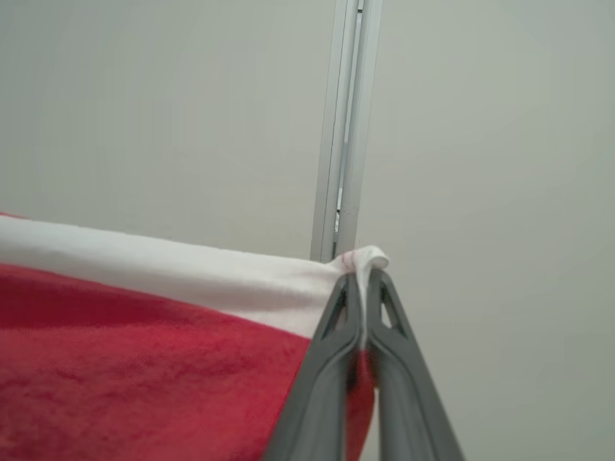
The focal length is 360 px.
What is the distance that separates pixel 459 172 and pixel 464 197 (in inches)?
1.63

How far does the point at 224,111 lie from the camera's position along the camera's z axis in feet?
2.18

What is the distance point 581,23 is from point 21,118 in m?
1.01

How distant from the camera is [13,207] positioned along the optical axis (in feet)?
2.49

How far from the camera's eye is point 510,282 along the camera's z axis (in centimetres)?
53.5

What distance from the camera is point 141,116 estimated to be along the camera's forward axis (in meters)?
0.70

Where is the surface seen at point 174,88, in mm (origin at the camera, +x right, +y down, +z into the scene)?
(-234, -253, 689)

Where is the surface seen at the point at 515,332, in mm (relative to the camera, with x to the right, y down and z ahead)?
(331, 163, 529)

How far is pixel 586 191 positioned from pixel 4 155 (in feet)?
3.46

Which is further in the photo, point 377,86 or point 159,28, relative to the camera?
point 159,28

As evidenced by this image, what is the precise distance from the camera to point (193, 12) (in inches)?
26.94

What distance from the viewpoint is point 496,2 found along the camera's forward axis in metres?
0.56

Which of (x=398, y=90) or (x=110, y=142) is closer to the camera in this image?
(x=398, y=90)

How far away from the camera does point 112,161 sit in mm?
715

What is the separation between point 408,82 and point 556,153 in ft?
0.87

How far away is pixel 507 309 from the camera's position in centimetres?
53.5

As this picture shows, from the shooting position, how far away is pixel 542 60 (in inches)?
21.04

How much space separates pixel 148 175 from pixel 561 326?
2.455ft

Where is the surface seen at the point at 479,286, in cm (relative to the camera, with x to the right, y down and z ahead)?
(27.6, 9.0, 54.9)

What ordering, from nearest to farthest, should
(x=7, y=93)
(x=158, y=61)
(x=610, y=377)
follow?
(x=610, y=377)
(x=158, y=61)
(x=7, y=93)

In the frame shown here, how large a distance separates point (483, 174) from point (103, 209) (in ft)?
2.22

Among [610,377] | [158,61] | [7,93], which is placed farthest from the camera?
[7,93]

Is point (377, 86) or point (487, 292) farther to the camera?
point (377, 86)
